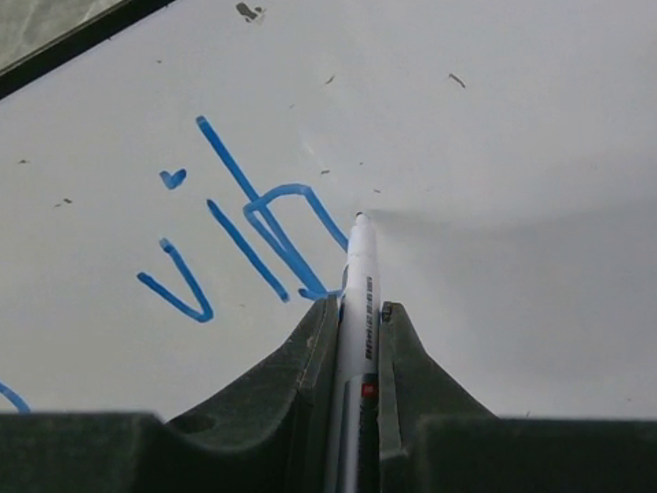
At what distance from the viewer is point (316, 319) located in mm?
127

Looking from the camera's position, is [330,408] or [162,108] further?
[162,108]

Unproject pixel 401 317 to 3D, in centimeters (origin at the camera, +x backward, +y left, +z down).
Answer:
(-12.7, -1.6, 1.5)

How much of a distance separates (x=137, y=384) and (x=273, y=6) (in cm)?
13.6

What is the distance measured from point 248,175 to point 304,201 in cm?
1.9

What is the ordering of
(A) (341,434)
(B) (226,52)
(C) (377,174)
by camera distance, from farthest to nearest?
(C) (377,174), (B) (226,52), (A) (341,434)

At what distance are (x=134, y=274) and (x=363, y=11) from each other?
4.24 inches

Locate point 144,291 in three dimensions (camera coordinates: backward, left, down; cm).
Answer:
(-20.0, 5.9, 1.4)

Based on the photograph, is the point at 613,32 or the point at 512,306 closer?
the point at 613,32

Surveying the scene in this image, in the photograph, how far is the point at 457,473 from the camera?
32 millimetres

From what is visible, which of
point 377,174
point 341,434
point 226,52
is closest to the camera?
point 341,434

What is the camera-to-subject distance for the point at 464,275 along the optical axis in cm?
22.1

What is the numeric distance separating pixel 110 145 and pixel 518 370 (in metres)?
0.18

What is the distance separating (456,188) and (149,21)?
0.348ft

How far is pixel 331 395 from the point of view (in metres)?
0.11

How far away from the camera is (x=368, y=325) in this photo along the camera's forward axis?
125 millimetres

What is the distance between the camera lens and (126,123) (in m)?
0.17

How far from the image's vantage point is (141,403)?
0.22 metres

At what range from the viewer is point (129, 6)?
0.520 feet

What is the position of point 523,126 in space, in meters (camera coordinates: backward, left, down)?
(-0.191, -0.065, -0.040)

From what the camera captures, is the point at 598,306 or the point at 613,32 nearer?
the point at 613,32

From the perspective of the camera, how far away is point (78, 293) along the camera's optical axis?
197 millimetres

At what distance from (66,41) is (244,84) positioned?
0.152 ft
